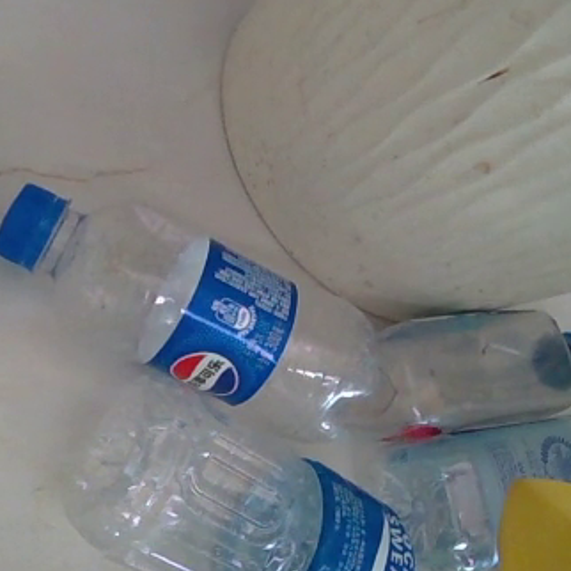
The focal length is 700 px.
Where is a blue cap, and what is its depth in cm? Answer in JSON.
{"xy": [29, 227], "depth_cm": 25.4}
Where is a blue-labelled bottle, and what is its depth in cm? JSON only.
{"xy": [206, 506], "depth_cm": 22.6}
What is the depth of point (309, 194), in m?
0.32
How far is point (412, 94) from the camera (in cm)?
25.2
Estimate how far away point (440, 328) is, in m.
0.32
